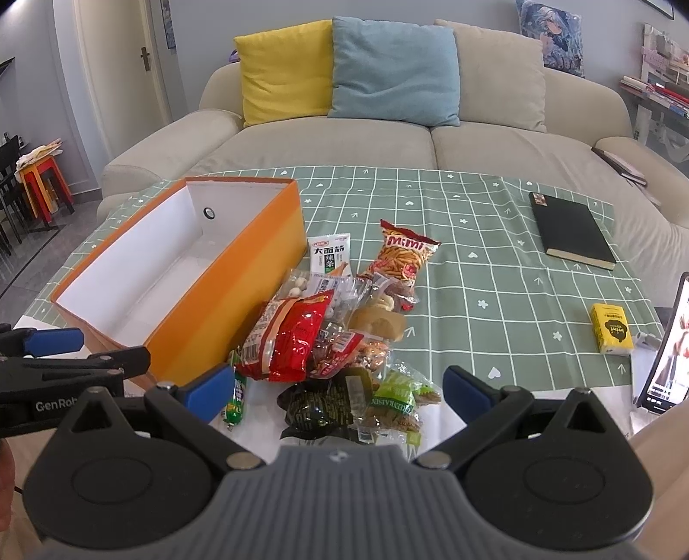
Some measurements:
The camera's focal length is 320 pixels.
Which is the far one, the spot at (x=423, y=227) or the spot at (x=343, y=126)?
the spot at (x=343, y=126)
Estimate the camera's range to the spot at (x=361, y=281).
39.3 cm
does the spot at (x=365, y=183) sit closer to the lens than the spot at (x=483, y=296) does
Return a boolean.
false
Checking: how far is the spot at (x=502, y=319) from my camera right now?
35.7 cm
